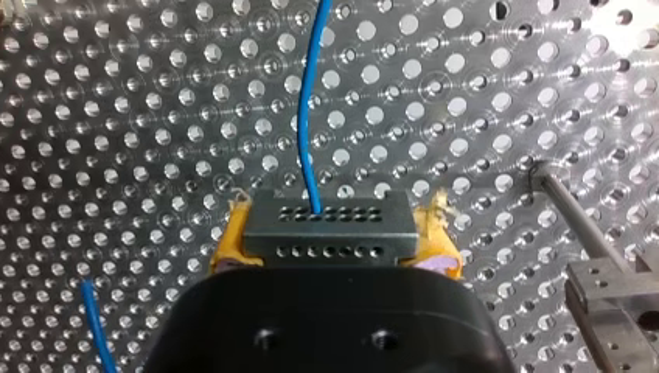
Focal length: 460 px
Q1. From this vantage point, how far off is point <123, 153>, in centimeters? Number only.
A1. 27.3

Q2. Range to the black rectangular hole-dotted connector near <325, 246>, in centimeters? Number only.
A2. 11.6

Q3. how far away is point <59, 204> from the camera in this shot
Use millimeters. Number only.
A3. 294

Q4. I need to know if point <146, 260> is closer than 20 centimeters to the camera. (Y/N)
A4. N.

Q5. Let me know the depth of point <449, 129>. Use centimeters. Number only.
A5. 23.1

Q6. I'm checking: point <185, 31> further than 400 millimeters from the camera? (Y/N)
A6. N.

